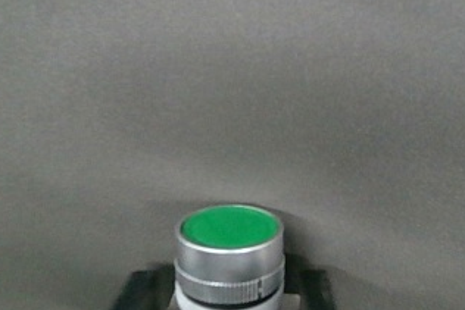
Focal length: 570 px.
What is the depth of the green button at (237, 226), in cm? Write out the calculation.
Real size ≈ 2.3 cm
Endpoints: (183, 226), (277, 226)
Size in the image = 277 - 183 = 94 px
Distance from the camera = focal length * real size / size in the image = 570 * 2.3 / 94 = 13.9 cm
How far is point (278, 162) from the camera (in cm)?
15.0
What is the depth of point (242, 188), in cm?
15.3
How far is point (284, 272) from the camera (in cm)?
15.9
